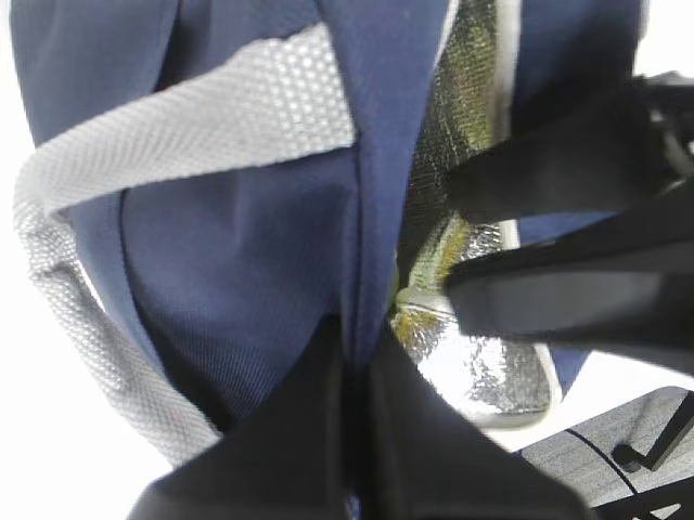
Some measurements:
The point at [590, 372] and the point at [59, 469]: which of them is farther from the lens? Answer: The point at [590, 372].
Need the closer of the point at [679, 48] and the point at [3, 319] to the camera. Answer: The point at [3, 319].
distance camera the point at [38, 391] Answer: 33.7 cm.
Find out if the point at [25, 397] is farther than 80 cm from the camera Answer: No.
